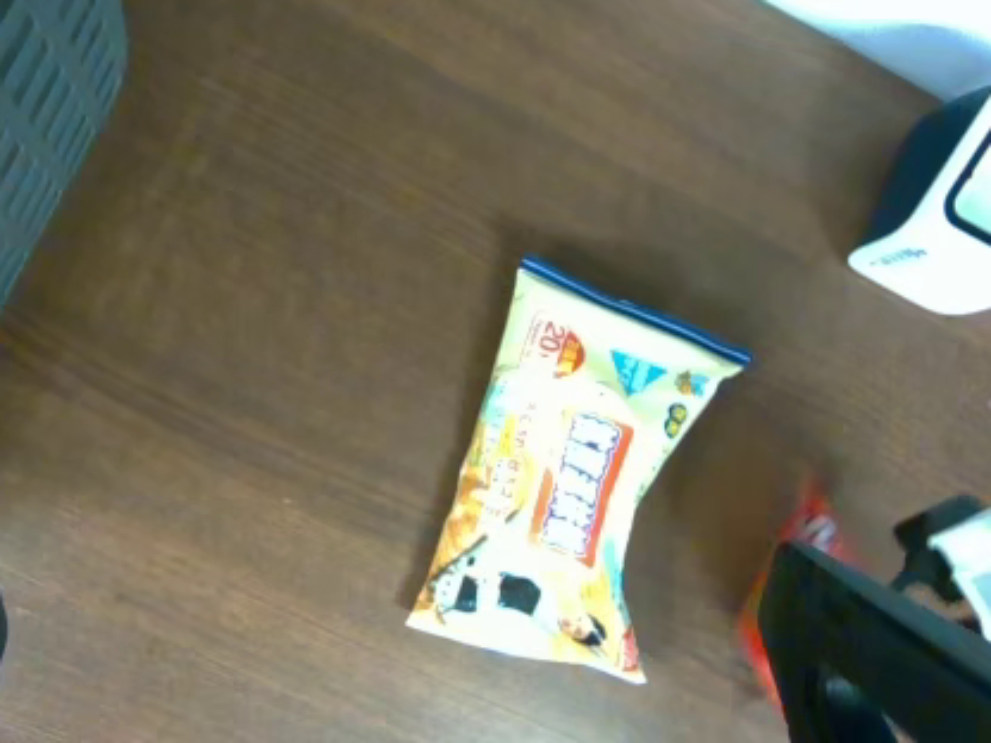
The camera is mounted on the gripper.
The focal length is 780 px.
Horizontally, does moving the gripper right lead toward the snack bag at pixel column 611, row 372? yes
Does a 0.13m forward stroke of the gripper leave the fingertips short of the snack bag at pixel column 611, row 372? yes
